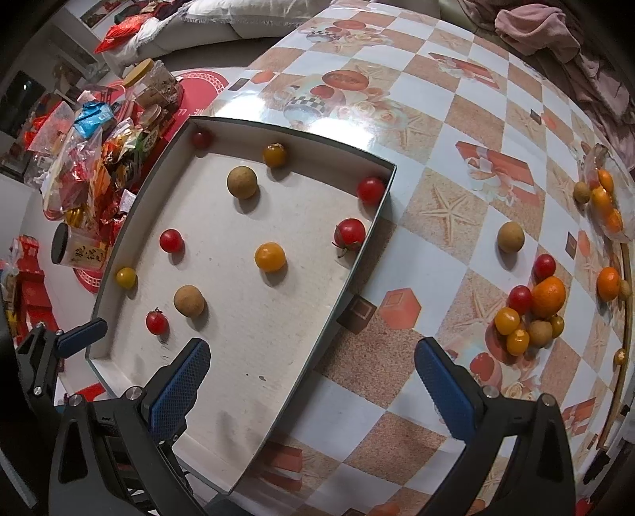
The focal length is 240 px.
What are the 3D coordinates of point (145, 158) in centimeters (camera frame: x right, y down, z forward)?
(-37.6, -25.3, 41.3)

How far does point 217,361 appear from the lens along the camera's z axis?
0.179 meters

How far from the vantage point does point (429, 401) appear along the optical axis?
0.155 m

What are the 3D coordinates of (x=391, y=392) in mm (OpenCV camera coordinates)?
(60, 91, 161)

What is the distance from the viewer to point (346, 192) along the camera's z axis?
0.612ft

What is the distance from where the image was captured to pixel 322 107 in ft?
0.677

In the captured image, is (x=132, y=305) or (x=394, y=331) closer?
(x=394, y=331)

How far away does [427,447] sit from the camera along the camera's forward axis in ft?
0.482

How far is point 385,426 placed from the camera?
157 mm

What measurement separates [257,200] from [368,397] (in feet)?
0.596

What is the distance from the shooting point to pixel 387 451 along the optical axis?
153mm

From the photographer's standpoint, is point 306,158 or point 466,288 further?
point 306,158

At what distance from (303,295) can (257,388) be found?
0.272ft

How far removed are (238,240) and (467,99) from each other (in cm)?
29.0

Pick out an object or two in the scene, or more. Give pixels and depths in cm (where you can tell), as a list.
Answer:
- lone brown fruit [510, 237]: 14.1 cm
- checkered table [436, 131]: 18.3 cm
- clear dish [603, 198]

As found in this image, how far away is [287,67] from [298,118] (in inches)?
4.12

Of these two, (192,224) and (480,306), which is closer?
(480,306)

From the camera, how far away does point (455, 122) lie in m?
0.181
